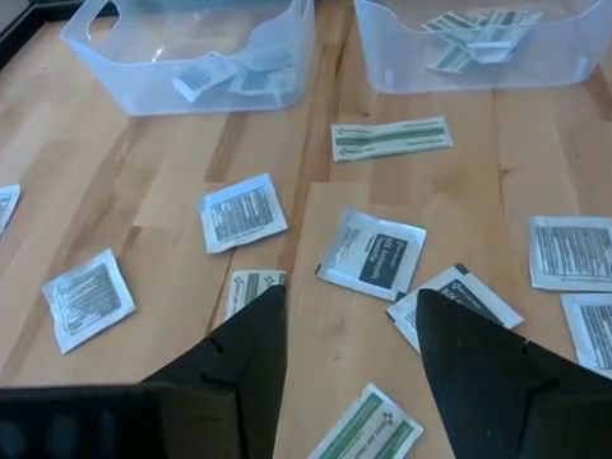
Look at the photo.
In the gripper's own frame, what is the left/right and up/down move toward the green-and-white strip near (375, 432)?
1.8 cm to the right, 10.7 cm down
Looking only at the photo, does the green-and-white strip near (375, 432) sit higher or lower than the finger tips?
lower
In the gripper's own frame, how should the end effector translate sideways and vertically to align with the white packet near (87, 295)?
16.5 cm to the left, 7.8 cm down
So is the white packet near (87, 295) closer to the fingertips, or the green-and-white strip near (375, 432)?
the green-and-white strip
